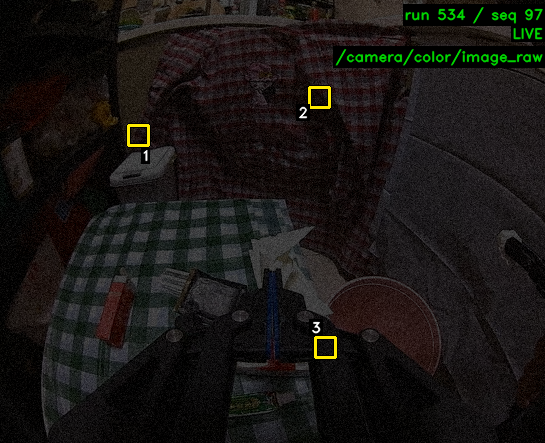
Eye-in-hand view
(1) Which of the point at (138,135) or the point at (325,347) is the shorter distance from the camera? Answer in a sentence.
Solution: Between the point at (138,135) and the point at (325,347), the one more in the foreground is the point at (325,347).
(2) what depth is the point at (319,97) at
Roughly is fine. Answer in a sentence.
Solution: The camera is separated from the point at (319,97) by 45 cm.
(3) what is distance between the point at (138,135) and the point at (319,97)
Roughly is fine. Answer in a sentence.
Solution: The vector from the point at (138,135) to the point at (319,97) has a length of 62 cm.
